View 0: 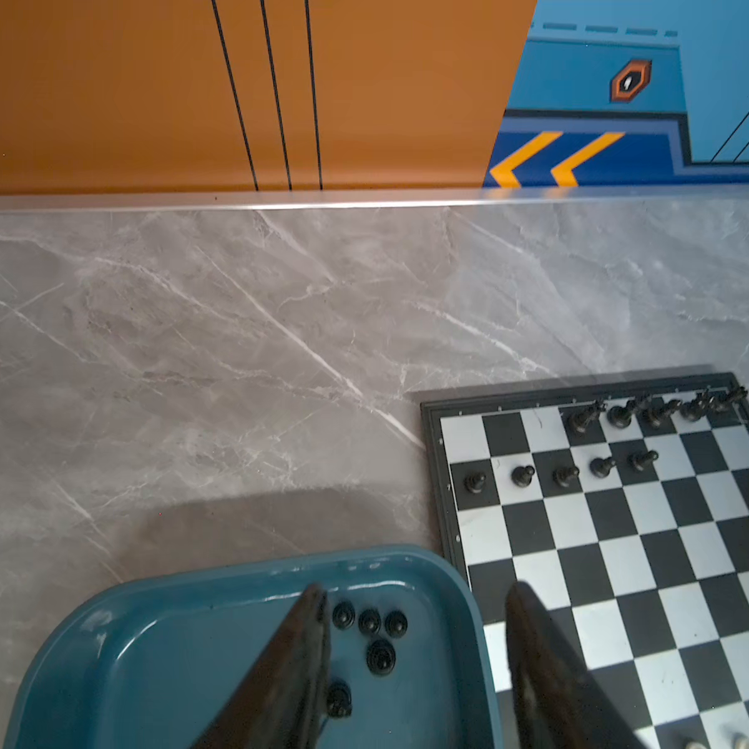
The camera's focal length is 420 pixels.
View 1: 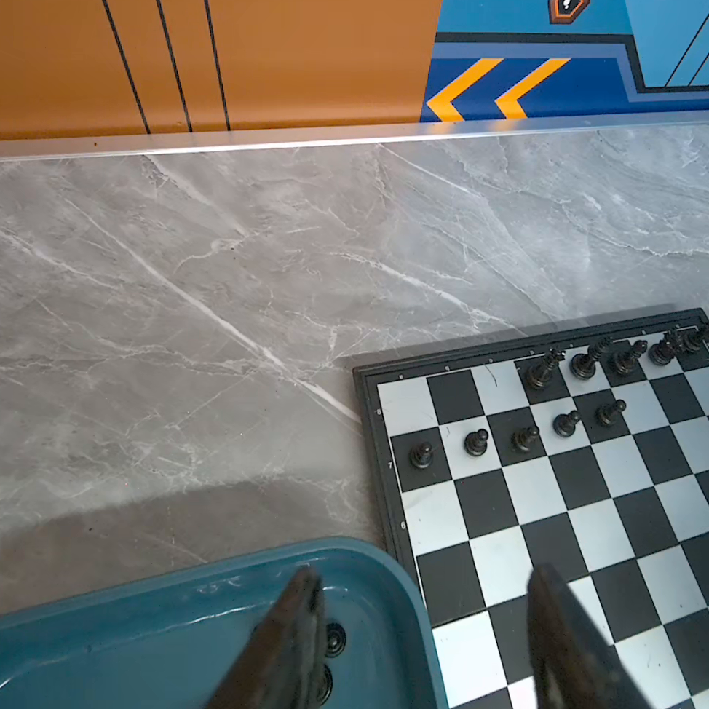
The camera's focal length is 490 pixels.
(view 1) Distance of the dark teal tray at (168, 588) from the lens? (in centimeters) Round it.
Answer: 23
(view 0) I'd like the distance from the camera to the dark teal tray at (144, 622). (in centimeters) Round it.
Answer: 28
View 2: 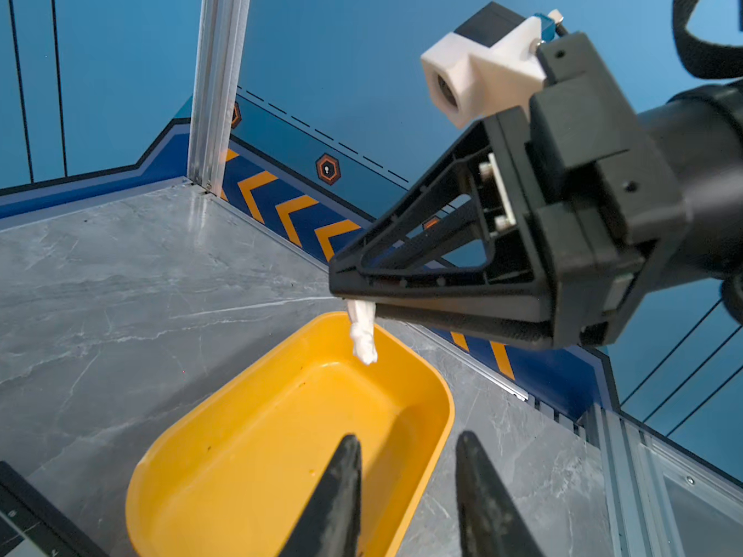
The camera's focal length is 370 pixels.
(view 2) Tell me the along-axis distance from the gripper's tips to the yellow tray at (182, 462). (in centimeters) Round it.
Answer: 11
